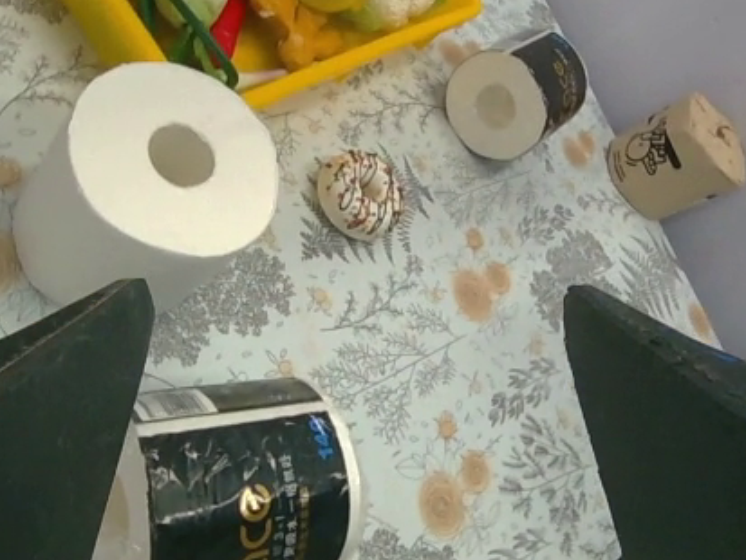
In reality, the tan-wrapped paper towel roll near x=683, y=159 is 14 cm wide.
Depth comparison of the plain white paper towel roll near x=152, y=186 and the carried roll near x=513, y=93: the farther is the carried roll.
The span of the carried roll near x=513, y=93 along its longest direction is 13 cm.
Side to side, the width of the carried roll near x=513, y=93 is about 9 cm.
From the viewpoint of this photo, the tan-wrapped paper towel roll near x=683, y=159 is 75 cm away.
